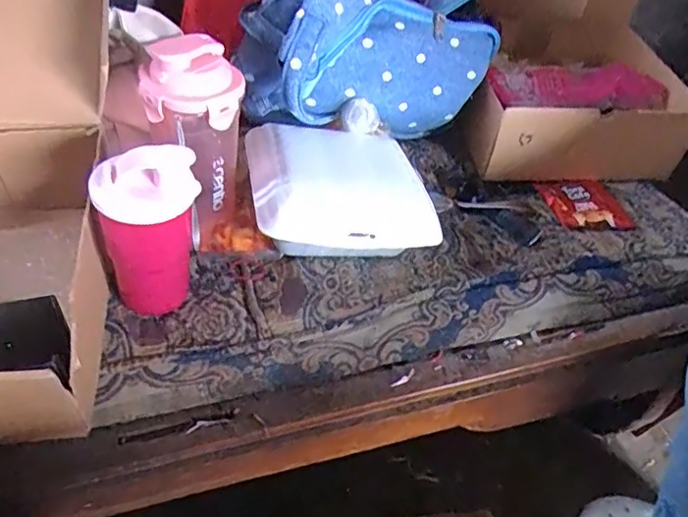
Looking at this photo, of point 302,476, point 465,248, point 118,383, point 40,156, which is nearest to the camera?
point 118,383

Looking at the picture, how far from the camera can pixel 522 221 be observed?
0.645 metres

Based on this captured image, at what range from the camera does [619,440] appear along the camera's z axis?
2.773 ft

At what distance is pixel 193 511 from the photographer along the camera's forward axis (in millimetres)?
729

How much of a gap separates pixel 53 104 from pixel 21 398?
0.285 meters

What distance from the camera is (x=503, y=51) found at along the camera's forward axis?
0.874 m

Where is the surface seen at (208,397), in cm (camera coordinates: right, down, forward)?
(-12.2, 12.5, 50.0)

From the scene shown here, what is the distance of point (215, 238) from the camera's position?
563mm

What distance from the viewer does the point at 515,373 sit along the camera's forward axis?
57.3cm

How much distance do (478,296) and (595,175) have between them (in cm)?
28.2

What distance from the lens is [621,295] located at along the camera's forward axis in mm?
607

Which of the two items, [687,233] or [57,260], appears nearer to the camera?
[57,260]

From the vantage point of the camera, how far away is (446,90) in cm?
66.7

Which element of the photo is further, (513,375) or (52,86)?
(513,375)

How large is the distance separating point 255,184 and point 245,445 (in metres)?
0.246

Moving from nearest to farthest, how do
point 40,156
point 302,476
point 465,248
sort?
point 40,156 < point 465,248 < point 302,476

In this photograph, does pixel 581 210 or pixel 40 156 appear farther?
pixel 581 210

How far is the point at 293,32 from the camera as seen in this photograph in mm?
548

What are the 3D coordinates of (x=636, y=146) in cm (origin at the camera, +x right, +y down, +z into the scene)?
(36.5, -13.9, 69.2)

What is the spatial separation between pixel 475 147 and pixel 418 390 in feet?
1.091

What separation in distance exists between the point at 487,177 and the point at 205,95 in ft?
1.268

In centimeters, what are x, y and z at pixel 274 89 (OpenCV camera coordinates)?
(-7.4, -17.8, 58.9)

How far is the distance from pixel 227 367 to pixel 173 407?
60 mm
